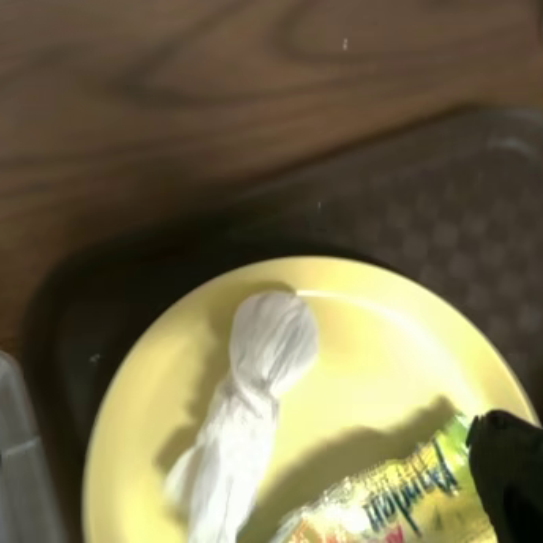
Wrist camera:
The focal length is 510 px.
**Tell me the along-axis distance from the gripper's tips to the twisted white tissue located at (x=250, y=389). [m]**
Looking down the gripper's axis, the fingertips are behind the twisted white tissue located at (x=250, y=389) by 0.090 m.

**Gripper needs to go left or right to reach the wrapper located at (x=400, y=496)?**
With the gripper as reference, the wrapper located at (x=400, y=496) sits to the right.

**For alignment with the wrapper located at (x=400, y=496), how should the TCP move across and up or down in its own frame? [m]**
The alignment correction needed for the wrapper located at (x=400, y=496) in the tool frame is 0.071 m right and 0.108 m down.

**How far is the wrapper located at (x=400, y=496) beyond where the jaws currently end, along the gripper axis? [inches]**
Depth-wise, along the approach, the wrapper located at (x=400, y=496) lies in front of the fingers by 3.0 in.

